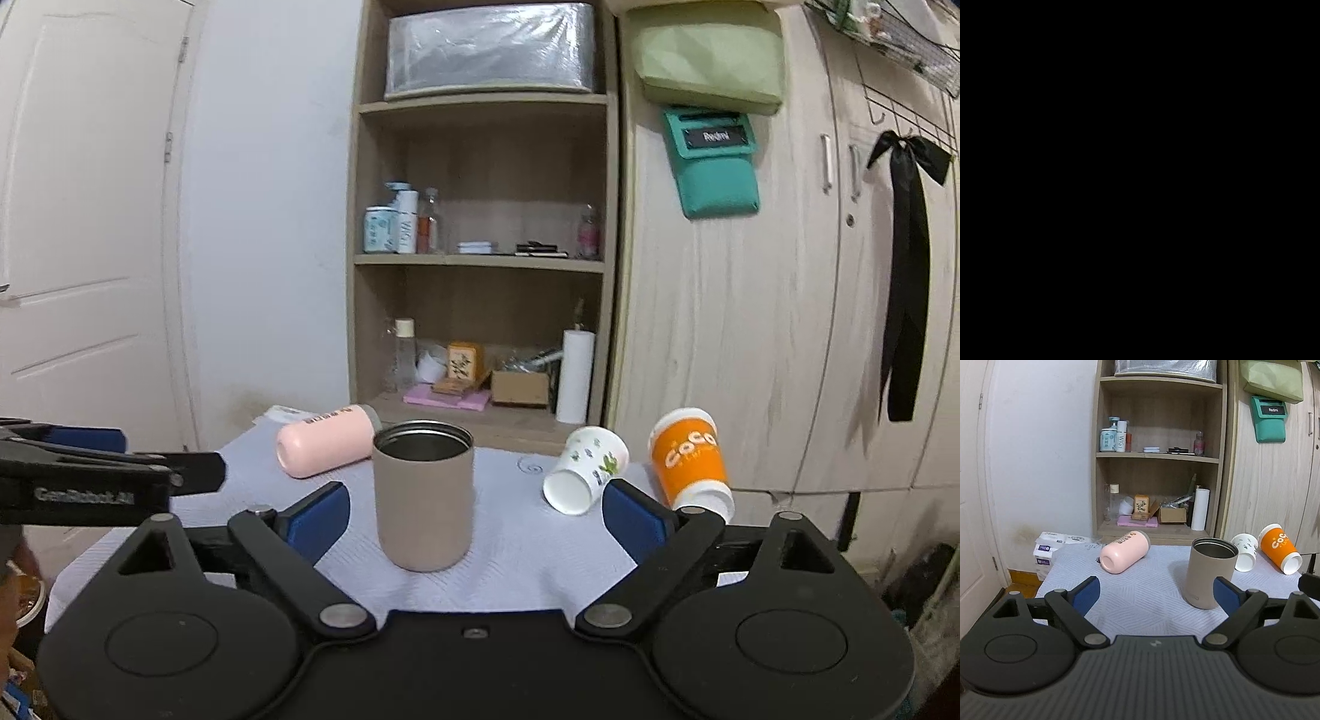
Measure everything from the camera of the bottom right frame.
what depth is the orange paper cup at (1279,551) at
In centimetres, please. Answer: about 42.4 cm
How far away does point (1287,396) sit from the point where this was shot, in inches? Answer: about 16.4 in
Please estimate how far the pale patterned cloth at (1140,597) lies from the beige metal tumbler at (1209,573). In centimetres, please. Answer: about 13.0 cm
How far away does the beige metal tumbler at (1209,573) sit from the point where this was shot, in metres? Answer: about 0.289 m
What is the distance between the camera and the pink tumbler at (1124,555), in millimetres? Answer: about 400 mm
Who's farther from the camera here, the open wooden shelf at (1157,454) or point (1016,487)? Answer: point (1016,487)
